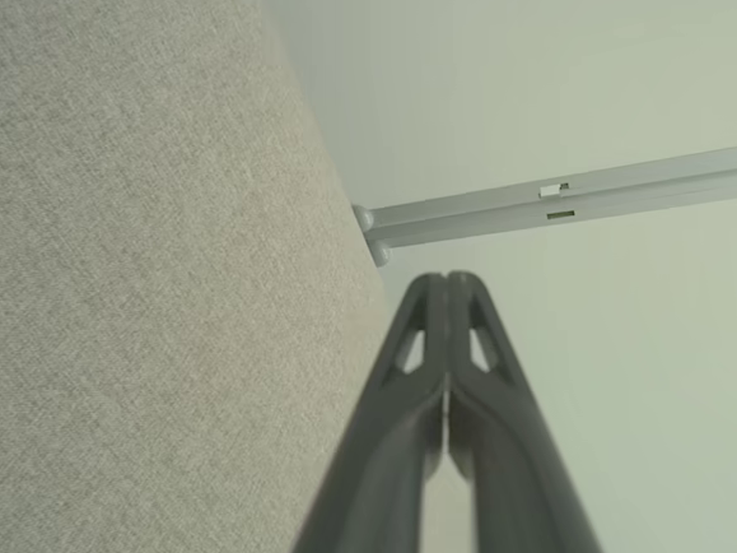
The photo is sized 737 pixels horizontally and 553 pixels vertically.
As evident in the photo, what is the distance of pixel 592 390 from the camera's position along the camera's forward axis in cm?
88.2

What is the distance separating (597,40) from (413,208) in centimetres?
29.6

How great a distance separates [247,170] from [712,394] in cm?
77.4

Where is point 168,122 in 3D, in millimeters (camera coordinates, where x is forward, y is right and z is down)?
(271, -84, -66)

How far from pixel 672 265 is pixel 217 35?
2.050ft

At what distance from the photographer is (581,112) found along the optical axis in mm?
658

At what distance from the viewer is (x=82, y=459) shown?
21.1 centimetres

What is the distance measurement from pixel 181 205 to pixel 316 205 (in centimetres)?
13.4

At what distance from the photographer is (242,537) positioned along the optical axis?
0.916 feet

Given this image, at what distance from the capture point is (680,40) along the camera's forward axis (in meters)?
0.588

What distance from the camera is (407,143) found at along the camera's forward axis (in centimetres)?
73.5

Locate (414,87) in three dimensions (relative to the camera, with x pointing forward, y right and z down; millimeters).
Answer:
(689, 52, -212)

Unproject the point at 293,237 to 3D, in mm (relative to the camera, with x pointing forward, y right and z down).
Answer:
(361, -42, -23)

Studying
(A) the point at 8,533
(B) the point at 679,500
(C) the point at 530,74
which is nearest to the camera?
(A) the point at 8,533

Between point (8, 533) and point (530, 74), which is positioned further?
point (530, 74)

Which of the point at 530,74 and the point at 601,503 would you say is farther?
the point at 601,503

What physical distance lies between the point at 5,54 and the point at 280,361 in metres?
0.182

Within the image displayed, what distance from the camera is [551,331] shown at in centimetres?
84.2

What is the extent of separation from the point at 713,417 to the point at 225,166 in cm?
82.6

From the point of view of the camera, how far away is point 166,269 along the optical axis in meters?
0.257

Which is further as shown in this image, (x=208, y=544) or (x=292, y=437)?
(x=292, y=437)

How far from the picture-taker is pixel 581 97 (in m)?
0.647

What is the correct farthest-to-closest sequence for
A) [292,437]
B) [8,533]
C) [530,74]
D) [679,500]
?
[679,500], [530,74], [292,437], [8,533]
